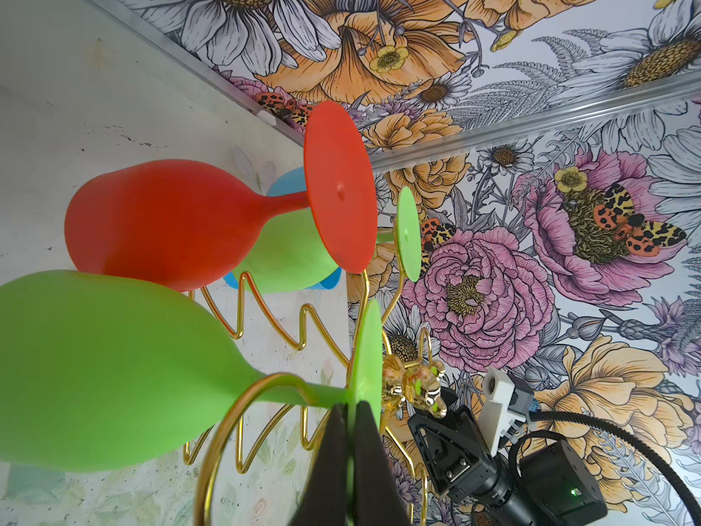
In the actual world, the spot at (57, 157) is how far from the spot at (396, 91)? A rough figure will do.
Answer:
520 millimeters
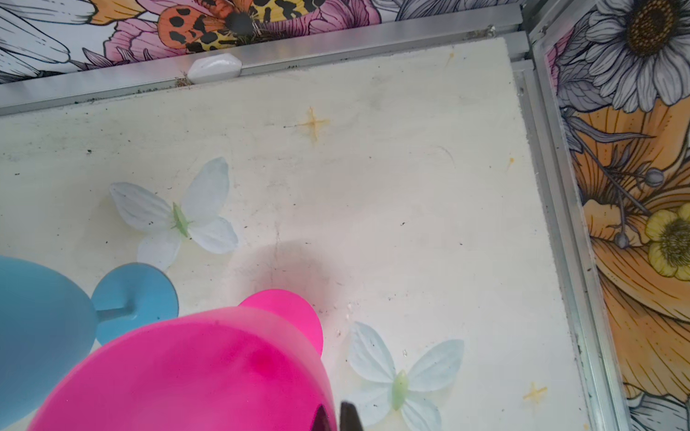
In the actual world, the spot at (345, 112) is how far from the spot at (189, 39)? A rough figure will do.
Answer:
162 millimeters
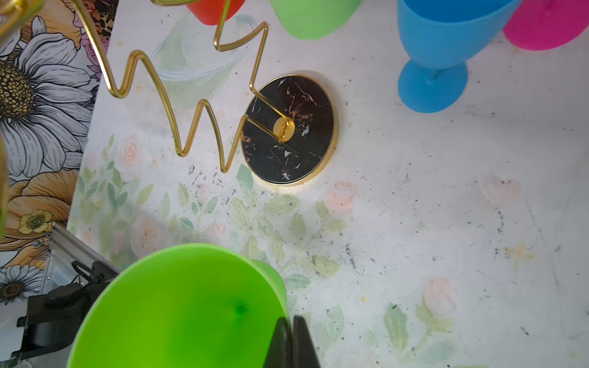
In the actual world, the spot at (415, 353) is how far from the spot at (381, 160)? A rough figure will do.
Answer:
224 millimeters
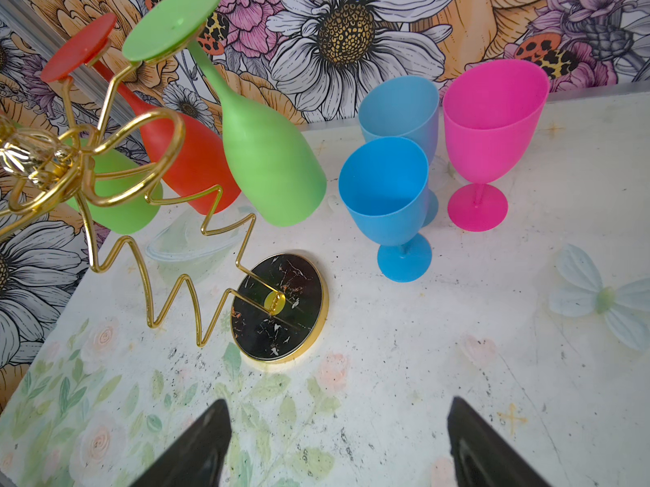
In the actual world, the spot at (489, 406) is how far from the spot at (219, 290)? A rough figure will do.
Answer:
421 millimeters
